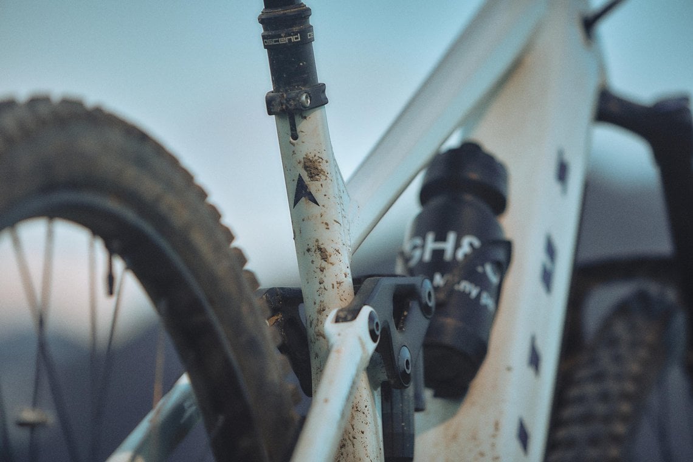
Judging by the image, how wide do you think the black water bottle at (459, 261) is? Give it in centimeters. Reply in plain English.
The estimated width of the black water bottle at (459, 261) is 7.3 cm.
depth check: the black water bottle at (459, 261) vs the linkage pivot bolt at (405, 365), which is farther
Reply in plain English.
Of the pair the black water bottle at (459, 261) and the linkage pivot bolt at (405, 365), the one farther out is the black water bottle.
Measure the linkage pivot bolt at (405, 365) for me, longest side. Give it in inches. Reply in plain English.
The object referred to as the linkage pivot bolt at (405, 365) is roughly 1.0 in long.
